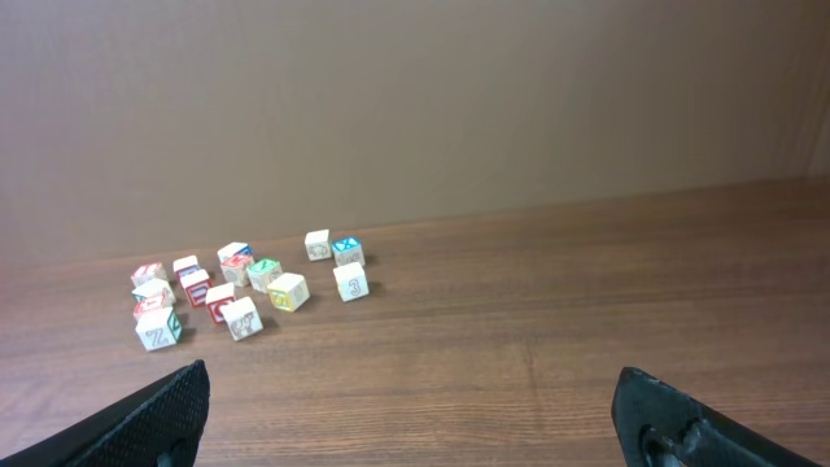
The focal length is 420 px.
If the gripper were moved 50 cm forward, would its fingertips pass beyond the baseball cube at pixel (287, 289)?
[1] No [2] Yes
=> [2]
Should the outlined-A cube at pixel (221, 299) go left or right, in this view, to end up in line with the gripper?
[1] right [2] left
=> [1]
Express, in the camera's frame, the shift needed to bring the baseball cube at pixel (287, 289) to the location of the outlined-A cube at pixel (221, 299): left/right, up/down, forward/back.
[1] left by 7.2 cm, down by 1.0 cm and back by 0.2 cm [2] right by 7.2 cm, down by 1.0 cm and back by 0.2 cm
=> [1]
